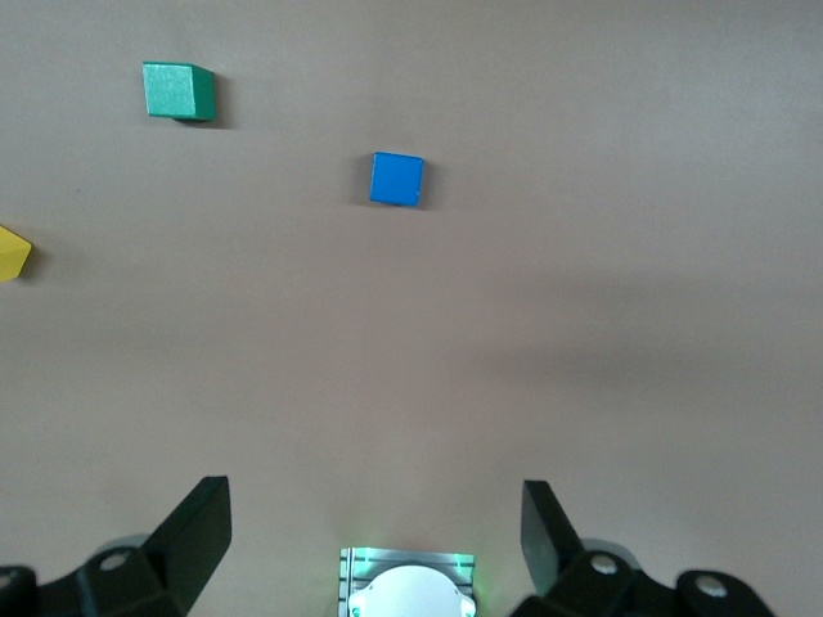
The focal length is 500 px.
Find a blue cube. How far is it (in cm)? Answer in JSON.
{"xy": [396, 178], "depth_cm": 51.0}
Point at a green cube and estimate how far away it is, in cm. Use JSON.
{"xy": [178, 90], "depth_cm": 47.9}
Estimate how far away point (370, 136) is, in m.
0.541
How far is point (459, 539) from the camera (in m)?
0.708
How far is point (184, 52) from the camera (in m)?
0.514
